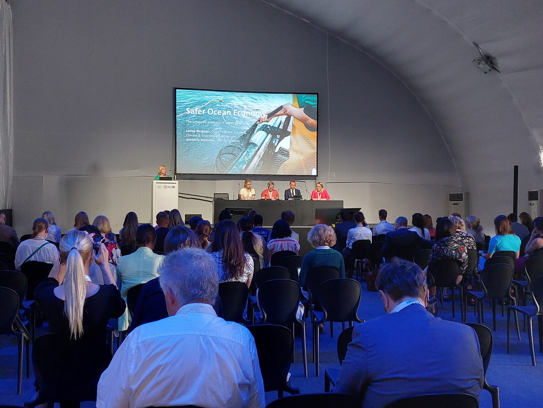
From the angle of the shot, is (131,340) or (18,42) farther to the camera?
(18,42)

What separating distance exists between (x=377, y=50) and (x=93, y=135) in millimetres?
8278

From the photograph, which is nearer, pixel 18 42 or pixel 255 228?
pixel 255 228

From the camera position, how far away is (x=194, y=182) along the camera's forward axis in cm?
1228

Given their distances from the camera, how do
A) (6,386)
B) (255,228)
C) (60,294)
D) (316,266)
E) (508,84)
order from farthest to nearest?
(508,84) > (255,228) > (316,266) > (6,386) > (60,294)

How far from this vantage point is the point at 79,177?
11.7 meters

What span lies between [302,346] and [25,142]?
10.4m

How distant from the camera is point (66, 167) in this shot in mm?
11703

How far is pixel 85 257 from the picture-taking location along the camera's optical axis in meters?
2.61

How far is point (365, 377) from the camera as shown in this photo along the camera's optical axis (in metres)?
1.64

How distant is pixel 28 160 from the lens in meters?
11.5

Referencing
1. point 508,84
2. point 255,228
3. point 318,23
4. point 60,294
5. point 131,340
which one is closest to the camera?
point 131,340

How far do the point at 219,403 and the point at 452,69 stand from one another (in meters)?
12.3

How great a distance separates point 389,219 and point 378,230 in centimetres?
565

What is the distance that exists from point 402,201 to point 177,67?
24.9 ft

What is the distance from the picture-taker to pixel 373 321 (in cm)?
171

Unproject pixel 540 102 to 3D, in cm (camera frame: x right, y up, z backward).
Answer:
(618, 232, -1053)

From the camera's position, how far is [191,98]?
12047mm

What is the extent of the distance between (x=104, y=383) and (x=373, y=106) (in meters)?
13.2

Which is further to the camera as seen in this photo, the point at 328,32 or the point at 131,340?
the point at 328,32

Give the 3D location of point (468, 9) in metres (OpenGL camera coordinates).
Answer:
(4.17, 4.10, -9.69)

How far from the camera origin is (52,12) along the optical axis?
1156 cm

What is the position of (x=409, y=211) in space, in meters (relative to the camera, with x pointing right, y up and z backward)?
(4.24, -0.23, -14.02)
